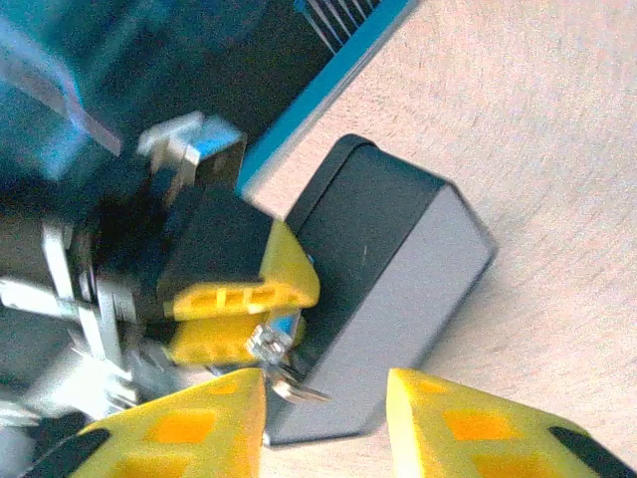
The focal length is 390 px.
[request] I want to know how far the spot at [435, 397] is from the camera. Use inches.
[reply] 2.9 in
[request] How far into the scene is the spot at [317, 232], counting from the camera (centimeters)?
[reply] 21.4 cm
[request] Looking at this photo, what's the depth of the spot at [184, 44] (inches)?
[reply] 20.7 in
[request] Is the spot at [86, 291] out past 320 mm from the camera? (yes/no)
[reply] no
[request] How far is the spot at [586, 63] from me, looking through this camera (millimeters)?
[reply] 359 mm
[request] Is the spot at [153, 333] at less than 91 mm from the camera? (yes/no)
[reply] no
